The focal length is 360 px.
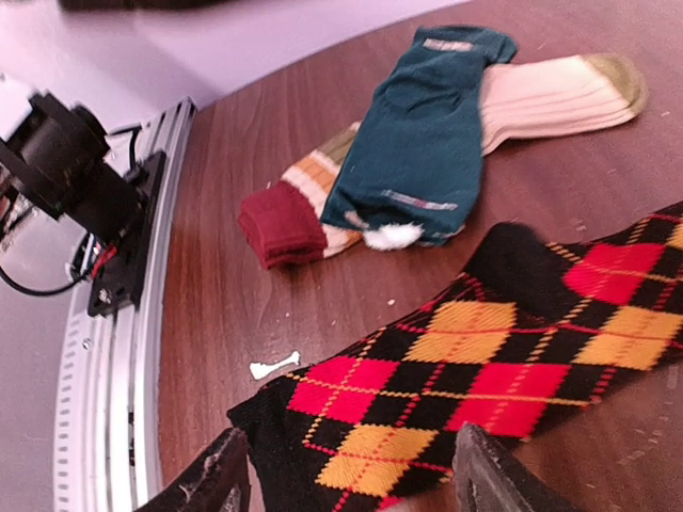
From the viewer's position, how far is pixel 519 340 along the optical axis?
0.477ft

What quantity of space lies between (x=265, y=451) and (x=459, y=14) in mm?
443

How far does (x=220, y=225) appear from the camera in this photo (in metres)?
0.273

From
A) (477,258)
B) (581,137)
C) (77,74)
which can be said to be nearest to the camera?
(477,258)

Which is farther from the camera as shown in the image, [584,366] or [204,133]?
[204,133]

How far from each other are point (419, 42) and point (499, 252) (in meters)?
0.234

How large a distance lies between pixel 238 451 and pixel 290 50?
0.433m

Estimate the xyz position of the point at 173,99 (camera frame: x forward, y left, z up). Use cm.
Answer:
(43.2, 23.9, 21.3)

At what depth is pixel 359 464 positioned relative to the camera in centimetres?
14.2

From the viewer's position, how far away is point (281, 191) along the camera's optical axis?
25.1 cm

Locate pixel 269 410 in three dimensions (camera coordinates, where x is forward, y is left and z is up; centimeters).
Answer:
(16.9, 3.9, -7.9)

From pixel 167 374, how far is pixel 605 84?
372mm

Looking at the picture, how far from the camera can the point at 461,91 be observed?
0.767 feet

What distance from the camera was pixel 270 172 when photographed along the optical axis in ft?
0.934

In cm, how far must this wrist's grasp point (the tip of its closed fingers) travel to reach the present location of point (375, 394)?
6.8

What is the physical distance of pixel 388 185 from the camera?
20.5 centimetres

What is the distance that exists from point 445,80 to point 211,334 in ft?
0.788

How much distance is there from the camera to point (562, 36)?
26.2cm

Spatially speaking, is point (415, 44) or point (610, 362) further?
point (415, 44)

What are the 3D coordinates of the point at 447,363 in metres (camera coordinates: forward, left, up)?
(0.153, -0.045, -0.049)

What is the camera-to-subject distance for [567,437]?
12.5 cm

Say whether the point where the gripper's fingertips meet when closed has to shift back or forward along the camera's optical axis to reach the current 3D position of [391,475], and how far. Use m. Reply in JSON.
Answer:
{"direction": "forward", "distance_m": 0.043}

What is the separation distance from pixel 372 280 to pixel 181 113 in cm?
37.2

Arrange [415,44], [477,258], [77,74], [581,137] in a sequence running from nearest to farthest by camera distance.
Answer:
[477,258]
[581,137]
[415,44]
[77,74]

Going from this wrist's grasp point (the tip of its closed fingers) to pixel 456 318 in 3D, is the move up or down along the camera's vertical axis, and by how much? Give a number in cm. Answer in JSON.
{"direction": "up", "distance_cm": 2.5}

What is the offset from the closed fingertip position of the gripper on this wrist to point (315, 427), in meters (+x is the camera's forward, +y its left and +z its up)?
(0.067, 0.016, -0.028)

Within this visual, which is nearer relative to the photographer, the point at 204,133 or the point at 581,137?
the point at 581,137
